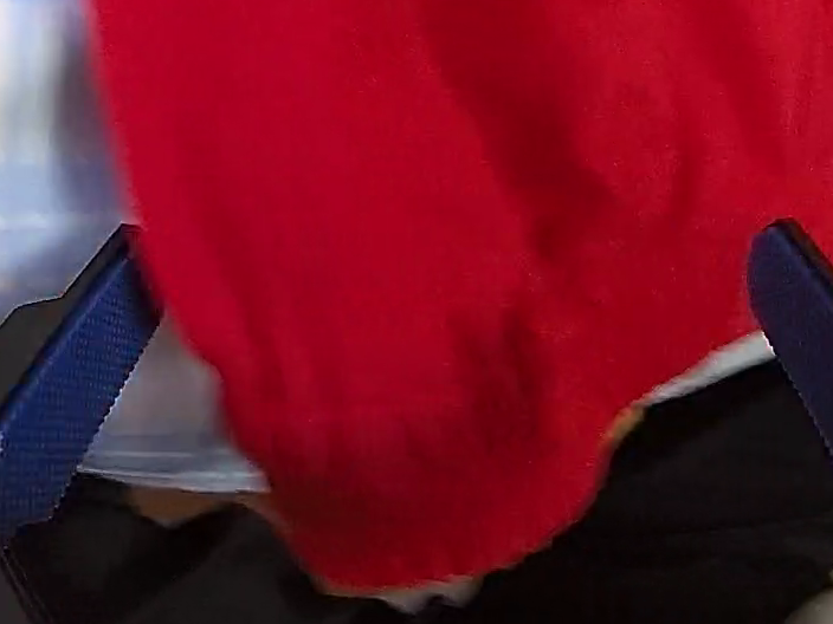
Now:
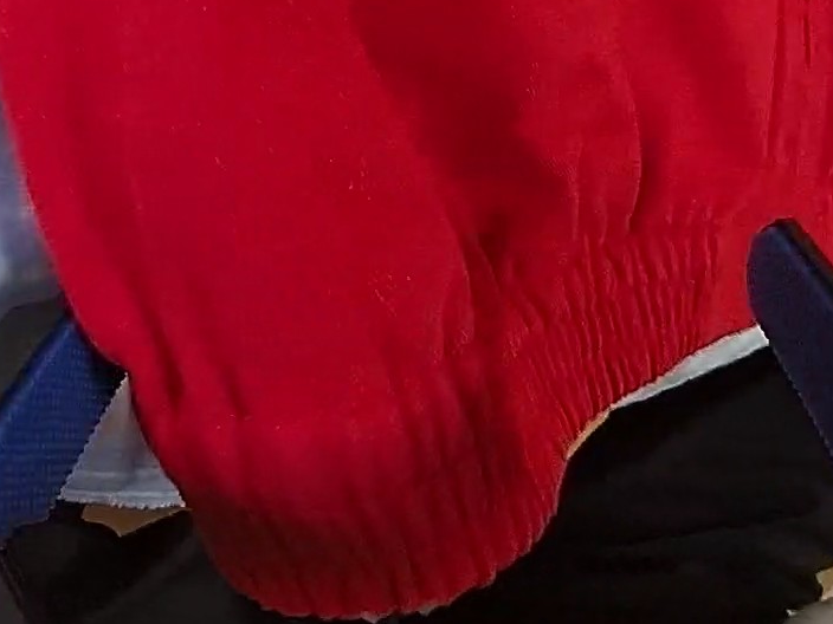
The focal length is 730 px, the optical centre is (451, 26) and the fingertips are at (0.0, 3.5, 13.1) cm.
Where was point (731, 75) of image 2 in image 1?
[763, 86]
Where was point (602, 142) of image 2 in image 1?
[645, 150]
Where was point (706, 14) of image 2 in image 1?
[739, 31]
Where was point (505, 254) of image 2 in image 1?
[558, 255]
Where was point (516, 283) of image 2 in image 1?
[567, 281]
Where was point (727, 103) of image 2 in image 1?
[758, 114]
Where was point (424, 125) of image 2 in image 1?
[486, 136]
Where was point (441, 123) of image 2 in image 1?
[501, 131]
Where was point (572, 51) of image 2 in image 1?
[617, 64]
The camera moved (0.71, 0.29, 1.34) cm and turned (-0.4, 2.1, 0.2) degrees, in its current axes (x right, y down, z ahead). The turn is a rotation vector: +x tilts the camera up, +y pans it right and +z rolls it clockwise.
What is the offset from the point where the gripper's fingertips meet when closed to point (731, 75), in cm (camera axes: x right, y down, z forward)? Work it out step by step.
In image 1: (763, 86)
Lens distortion: too large to triangulate
Depth ≈ 19.7 cm
Right of the camera ≈ 8.0 cm
Down from the camera ≈ 1.4 cm
Offset = (right, down, depth) - fingertips = (8.0, 1.4, 19.7) - (0.0, 3.5, 13.1) = (8.0, -2.1, 6.6) cm
Is that point where the fingertips would close? no
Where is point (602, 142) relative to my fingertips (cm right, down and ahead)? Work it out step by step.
In image 1: (645, 150)
Lens distortion: too large to triangulate
Depth ≈ 16.0 cm
Right of the camera = (x - centre x) * depth / focal length = (602 - 451) * 16.0 / 730 = 3.3 cm
Down from the camera = (y - centre y) * depth / focal length = (142 - 26) * 16.0 / 730 = 2.5 cm
Offset = (right, down, depth) - fingertips = (3.3, 2.5, 16.0) - (0.0, 3.5, 13.1) = (3.3, -1.0, 2.9) cm
Is that point where the fingertips would close? no
